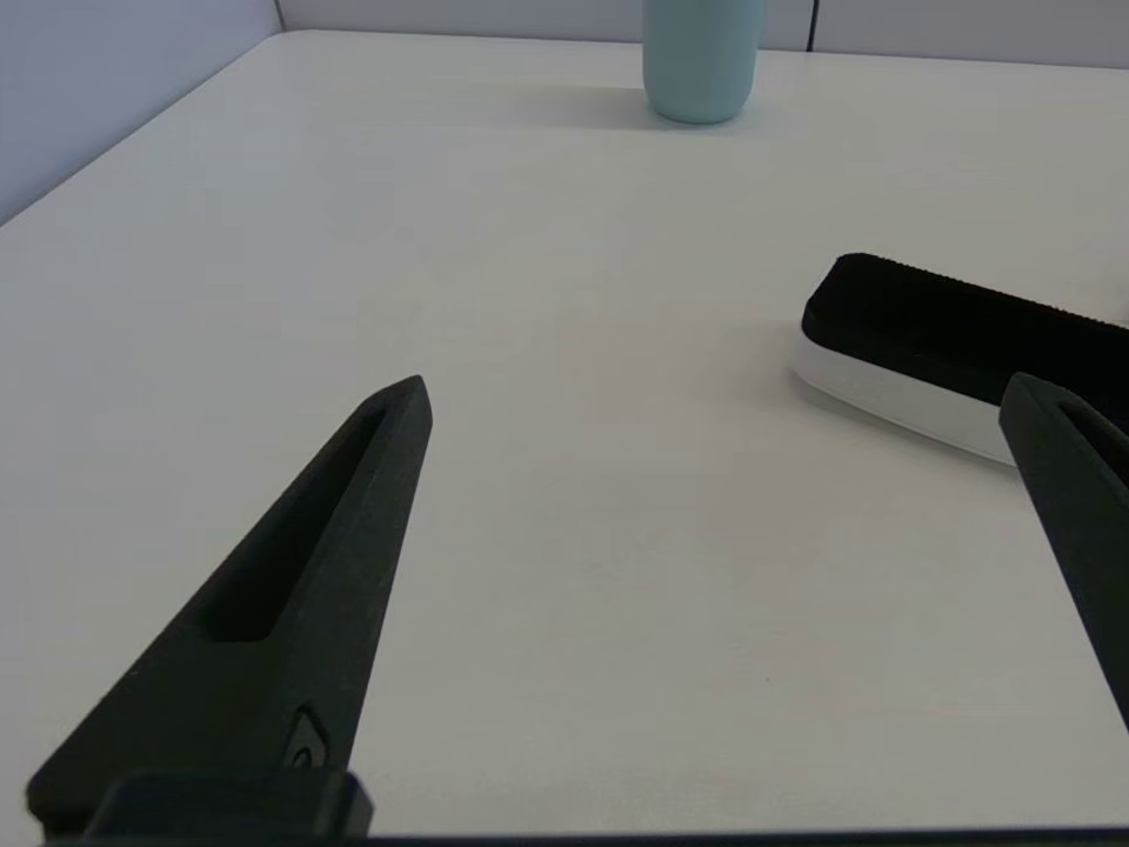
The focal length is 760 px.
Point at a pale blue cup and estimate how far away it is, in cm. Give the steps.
Position in the image: (701, 33)
Edges: (643, 61), (755, 61)
Span in pixels = 755 - 643 = 112 px
Actual span ≈ 6.7 cm
Distance from the camera = focal length * actual span / span in pixels = 760 * 6.7 / 112 = 45.5 cm
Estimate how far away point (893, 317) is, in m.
0.266
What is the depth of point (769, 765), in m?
0.178
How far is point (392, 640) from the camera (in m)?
0.201
